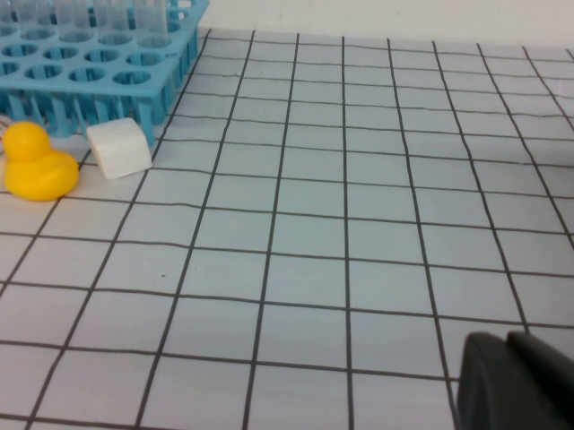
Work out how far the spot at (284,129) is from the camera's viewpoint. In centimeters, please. 37.9 centimeters
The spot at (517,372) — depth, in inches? 3.7 inches
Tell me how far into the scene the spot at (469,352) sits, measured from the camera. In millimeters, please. 109 millimeters
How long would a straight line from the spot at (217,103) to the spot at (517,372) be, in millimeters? 340 millimeters
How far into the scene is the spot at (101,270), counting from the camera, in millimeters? 271 millimeters
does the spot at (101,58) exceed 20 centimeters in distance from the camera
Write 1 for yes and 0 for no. 1
